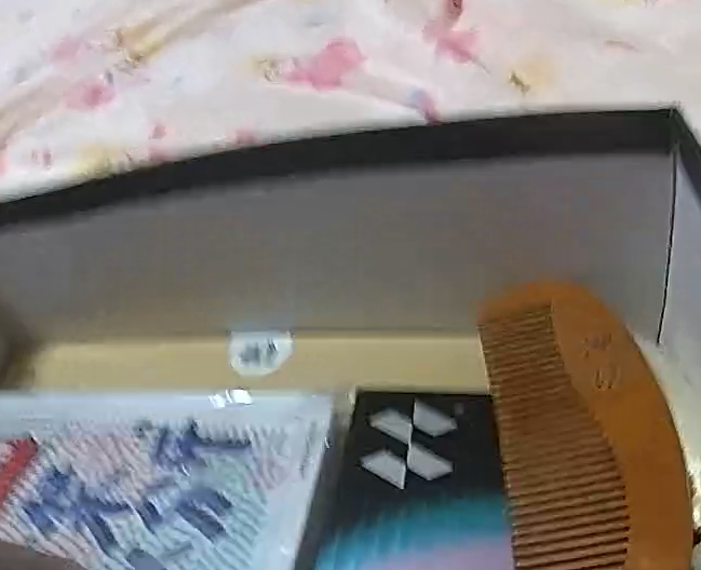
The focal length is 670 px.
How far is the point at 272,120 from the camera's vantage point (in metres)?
0.408

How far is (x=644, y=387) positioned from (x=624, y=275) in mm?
45

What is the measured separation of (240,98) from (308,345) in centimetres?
25.6

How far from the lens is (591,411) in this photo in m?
0.170

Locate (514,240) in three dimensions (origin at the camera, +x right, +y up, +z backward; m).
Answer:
(0.052, 0.015, -0.205)

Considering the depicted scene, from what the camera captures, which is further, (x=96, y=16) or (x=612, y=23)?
(x=96, y=16)

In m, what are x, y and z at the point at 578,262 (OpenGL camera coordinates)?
(0.073, 0.010, -0.205)

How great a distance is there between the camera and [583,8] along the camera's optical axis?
38.8 centimetres

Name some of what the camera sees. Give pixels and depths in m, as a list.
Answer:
- black rainbow-printed carton (408, 538): 0.157 m
- orange comb (581, 473): 0.158 m
- open black box (300, 160): 0.204 m

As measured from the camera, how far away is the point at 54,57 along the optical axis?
64.7 cm

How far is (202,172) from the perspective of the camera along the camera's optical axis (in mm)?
212

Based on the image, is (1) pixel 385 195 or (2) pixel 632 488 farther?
(1) pixel 385 195

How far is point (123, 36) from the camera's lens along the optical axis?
63.4cm

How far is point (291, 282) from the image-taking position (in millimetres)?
235

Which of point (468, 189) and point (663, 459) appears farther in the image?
point (468, 189)

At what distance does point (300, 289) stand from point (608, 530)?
0.135 metres

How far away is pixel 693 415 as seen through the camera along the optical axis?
164 mm

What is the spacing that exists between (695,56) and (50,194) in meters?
0.320
